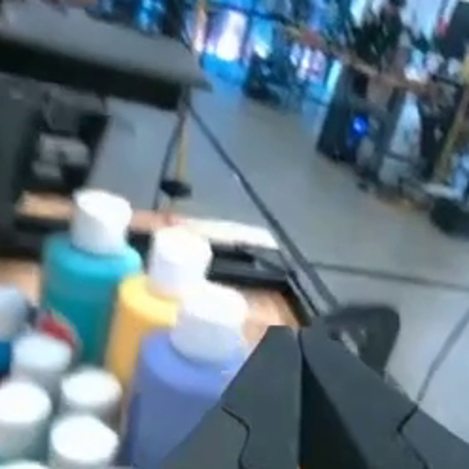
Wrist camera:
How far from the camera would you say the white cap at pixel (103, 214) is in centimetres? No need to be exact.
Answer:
29
